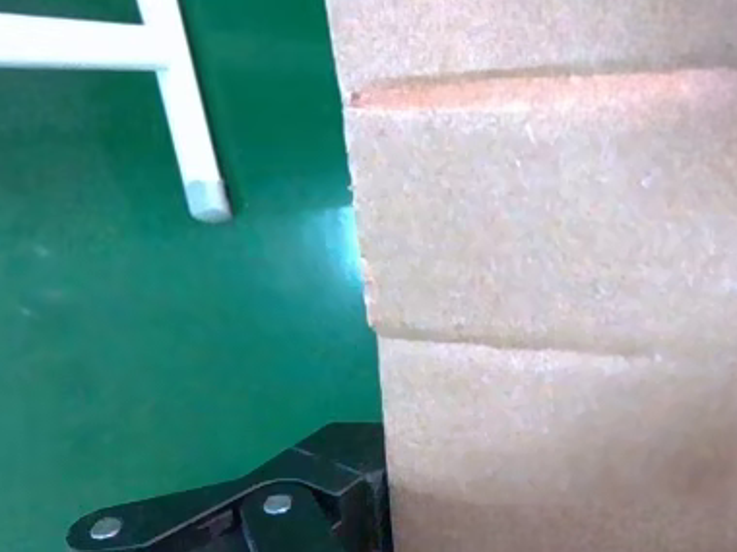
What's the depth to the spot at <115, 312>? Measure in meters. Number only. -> 1.655
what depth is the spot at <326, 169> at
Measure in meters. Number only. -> 1.343
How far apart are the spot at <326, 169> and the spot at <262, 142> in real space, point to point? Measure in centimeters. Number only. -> 11.6
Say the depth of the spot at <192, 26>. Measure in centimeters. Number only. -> 138.7
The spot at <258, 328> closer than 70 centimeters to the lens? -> no
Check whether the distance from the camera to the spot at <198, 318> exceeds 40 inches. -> yes
